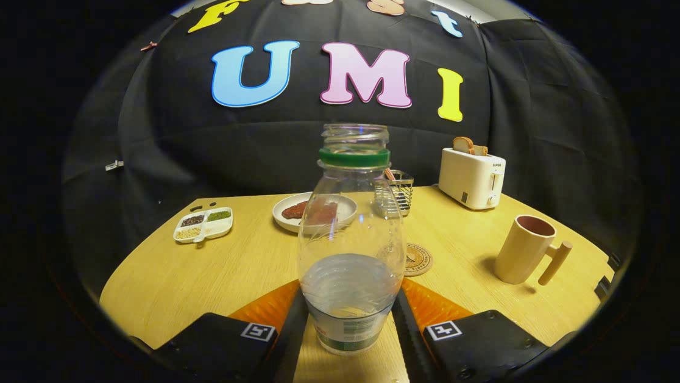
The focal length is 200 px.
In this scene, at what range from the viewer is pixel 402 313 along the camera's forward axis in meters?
0.086

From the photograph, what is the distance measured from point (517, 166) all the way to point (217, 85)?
4.730 feet

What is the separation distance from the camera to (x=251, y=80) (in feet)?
1.668

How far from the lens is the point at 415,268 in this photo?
0.252m

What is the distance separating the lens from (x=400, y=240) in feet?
0.315

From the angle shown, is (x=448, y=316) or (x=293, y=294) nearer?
(x=448, y=316)

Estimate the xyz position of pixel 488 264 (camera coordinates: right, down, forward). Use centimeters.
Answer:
(23.9, 13.5, 23.5)

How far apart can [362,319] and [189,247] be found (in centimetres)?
39.3

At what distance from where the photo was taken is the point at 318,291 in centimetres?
9.3

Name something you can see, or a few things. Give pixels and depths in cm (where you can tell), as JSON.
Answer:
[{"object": "bottle", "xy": [350, 238], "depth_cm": 8.6}, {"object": "table", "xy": [159, 281]}]

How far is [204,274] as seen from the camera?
0.778 feet

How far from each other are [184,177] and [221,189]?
162mm

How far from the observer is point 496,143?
0.857 m

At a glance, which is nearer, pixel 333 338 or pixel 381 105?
pixel 333 338

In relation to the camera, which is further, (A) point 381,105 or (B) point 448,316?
(A) point 381,105

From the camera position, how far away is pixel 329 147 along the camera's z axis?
0.290 feet

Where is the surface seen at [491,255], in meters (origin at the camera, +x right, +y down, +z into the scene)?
(0.261, 0.127, 0.255)

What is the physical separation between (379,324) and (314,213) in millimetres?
99
